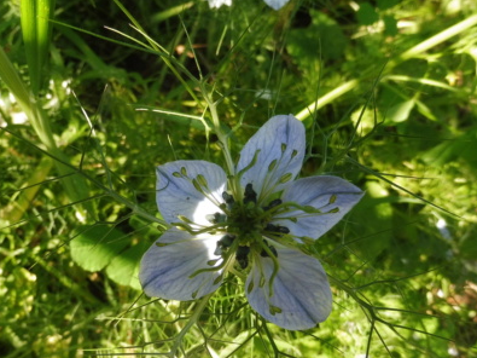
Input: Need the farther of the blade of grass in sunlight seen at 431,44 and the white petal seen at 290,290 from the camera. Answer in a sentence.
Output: As for the blade of grass in sunlight seen at 431,44 and the white petal seen at 290,290, the farther away is the blade of grass in sunlight.
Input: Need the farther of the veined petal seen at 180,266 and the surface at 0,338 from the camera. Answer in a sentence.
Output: As for the veined petal seen at 180,266 and the surface at 0,338, the farther away is the surface at 0,338.
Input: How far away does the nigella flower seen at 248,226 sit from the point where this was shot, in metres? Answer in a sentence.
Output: Measured from the camera, the nigella flower seen at 248,226 is 0.133 m away.
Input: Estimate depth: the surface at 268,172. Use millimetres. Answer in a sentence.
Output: The distance from the camera to the surface at 268,172 is 133 mm.
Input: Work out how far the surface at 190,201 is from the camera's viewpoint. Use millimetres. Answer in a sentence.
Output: The camera sees the surface at 190,201 at a depth of 136 mm.
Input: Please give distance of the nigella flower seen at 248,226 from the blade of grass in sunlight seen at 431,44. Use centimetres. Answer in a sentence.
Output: The straight-line distance between the nigella flower seen at 248,226 and the blade of grass in sunlight seen at 431,44 is 8.4 cm.
